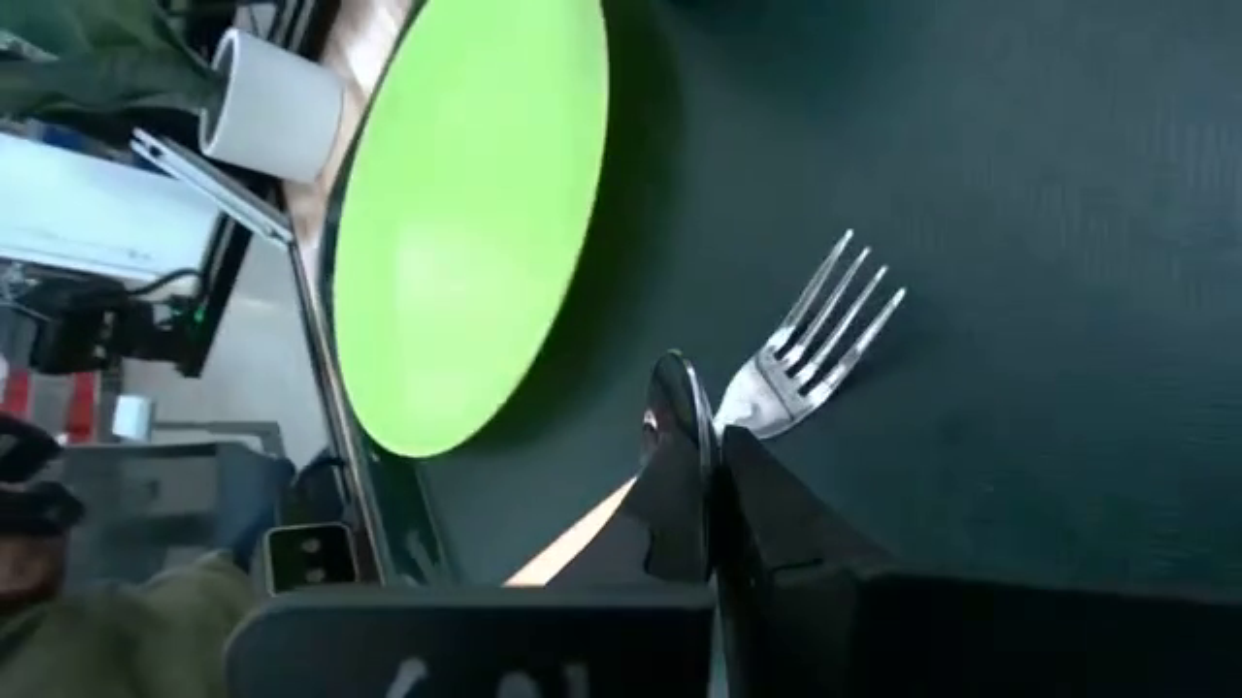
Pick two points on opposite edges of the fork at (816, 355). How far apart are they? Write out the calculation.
Real size ~ 2.4 cm
Endpoints: (779, 326), (845, 377)
Size in the image = sqrt((845 - 779)**2 + (377 - 326)**2) = 83 px
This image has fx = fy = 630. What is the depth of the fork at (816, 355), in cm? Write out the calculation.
Distance = focal length * real size / size in the image = 630 * 2.4 / 83 = 18.2 cm
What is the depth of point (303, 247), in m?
0.506
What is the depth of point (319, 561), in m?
0.324
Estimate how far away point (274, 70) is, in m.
0.455
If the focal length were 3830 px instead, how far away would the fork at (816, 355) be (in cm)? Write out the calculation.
Distance = focal length * real size / size in the image = 3830 * 2.4 / 83 = 110.7 cm
